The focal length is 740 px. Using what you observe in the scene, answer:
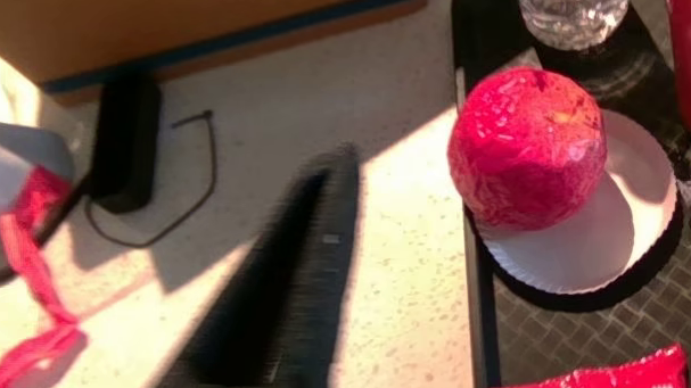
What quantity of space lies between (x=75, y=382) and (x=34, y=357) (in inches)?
1.15

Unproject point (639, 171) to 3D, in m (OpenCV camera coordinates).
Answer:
(0.158, -0.012, 0.374)

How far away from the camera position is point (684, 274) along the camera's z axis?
34.3cm

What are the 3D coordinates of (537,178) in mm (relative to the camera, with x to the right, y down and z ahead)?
(88, -8, 326)

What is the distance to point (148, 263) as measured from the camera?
0.499m

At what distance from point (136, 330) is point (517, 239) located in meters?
0.241

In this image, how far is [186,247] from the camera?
495mm

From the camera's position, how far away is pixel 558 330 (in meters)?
0.361

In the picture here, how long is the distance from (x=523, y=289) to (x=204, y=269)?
206 millimetres

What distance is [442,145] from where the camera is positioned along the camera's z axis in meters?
0.463

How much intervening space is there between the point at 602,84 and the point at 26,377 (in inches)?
15.45

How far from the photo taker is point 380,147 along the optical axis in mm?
479

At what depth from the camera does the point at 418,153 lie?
1.531ft

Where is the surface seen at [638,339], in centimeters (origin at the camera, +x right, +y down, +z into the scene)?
(14.2, 7.1, 33.8)

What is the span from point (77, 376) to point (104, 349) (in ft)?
0.067

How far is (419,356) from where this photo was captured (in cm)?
39.9

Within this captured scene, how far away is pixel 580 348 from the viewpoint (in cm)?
35.0
